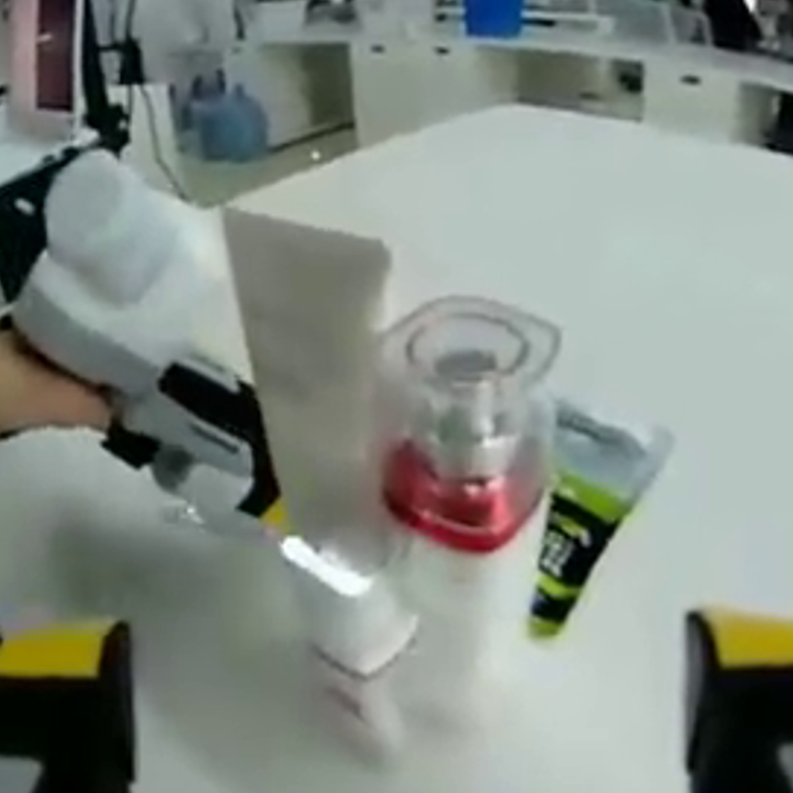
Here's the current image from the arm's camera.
Prompt: Not the length, the width: how wide is the small bottle @ x=463, y=367 (cm)? A rough figure will do.
Response: 4 centimeters.

Prompt: What's the camera depth reading for the small bottle @ x=463, y=367 (cm)? A rough figure will do.
Response: 14 centimeters.

